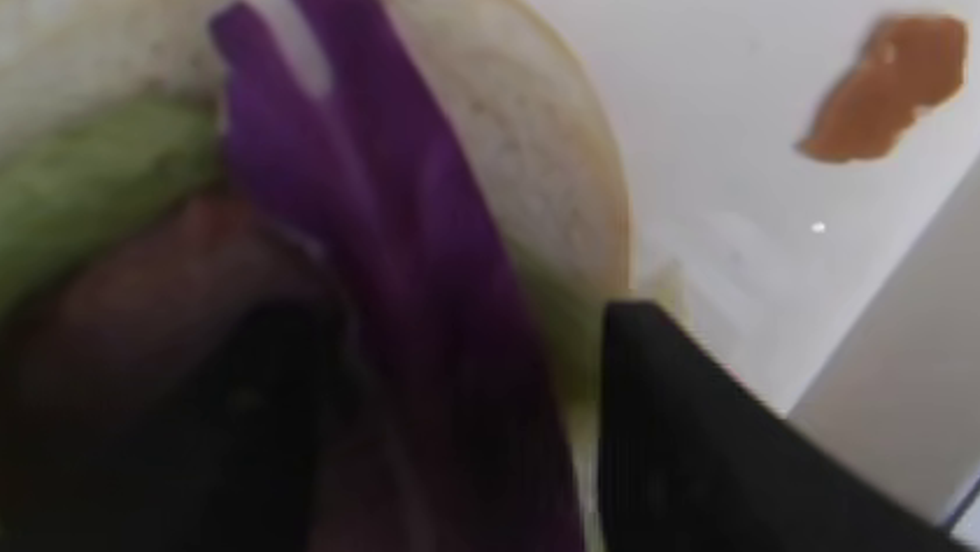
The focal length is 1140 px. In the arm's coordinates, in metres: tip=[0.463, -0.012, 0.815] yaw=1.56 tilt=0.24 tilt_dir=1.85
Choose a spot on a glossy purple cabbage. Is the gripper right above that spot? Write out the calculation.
Glossy purple cabbage: at (399, 390)
Going straight down, the gripper lands at: (459, 386)
Error right in the image ≈ -0.008 m
Error up in the image ≈ 0.005 m
Image right, in the arm's axes = (cos(yaw), sin(yaw)) = (cos(1.56), sin(1.56)) = (0.011, 1.000)
Image up, in the arm's axes = (-sin(yaw), cos(yaw)) = (-1.000, 0.011)
Move = error right * image right + error up * image up = -0.008 * (0.011, 1.000) + 0.005 * (-1.000, 0.011) = (-0.005, -0.008) m
Target = tip + move = (0.463, -0.012) + (-0.005, -0.008) = (0.458, -0.020) m
Length of the move = sqrt((-0.005)^2 + (-0.008)^2) = 0.009 m
Lined up (within 0.02 m)? 0.009 < 0.02, so yes
